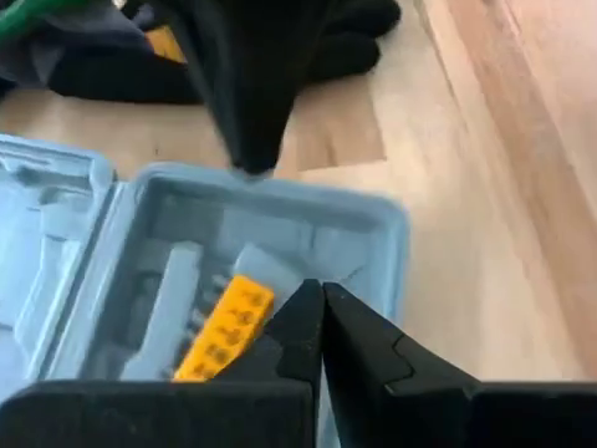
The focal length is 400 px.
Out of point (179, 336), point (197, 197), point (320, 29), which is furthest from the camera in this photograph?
point (197, 197)

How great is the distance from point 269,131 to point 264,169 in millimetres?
15

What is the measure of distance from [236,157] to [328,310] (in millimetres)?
72

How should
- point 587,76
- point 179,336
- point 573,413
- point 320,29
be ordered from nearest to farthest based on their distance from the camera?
point 573,413, point 320,29, point 179,336, point 587,76

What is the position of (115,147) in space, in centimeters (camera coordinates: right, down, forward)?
(-9.8, -4.1, 21.3)

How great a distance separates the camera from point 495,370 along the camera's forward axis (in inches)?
6.58

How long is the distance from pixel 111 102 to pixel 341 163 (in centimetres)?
13.4

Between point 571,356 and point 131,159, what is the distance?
224mm

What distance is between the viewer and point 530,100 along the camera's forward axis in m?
0.216

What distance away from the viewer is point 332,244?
180 millimetres

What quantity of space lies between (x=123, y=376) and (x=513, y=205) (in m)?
0.187

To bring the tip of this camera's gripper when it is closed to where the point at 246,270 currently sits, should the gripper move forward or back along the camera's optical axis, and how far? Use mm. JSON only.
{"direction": "forward", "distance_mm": 59}

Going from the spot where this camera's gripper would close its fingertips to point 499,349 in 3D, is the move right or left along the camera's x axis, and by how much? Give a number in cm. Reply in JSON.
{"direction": "right", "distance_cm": 7.7}

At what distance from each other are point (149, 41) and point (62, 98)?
0.063m

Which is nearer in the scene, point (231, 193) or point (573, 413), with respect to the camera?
point (573, 413)

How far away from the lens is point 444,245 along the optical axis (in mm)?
188

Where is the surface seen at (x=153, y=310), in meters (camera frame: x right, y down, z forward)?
(-0.060, 0.035, 0.163)

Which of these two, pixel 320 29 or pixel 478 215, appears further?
pixel 478 215

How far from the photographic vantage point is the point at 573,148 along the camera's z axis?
0.204 m

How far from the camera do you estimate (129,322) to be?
0.167 metres

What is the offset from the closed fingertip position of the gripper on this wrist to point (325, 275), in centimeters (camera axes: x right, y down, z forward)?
(0.5, 0.2, 6.7)

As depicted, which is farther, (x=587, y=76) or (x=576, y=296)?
(x=587, y=76)

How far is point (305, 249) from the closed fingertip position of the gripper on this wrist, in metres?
0.070

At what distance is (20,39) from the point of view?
0.197m

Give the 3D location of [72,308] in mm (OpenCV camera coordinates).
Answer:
(-93, 35, 162)

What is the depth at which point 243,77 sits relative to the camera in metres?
0.121

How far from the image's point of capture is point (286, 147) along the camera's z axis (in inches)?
8.26
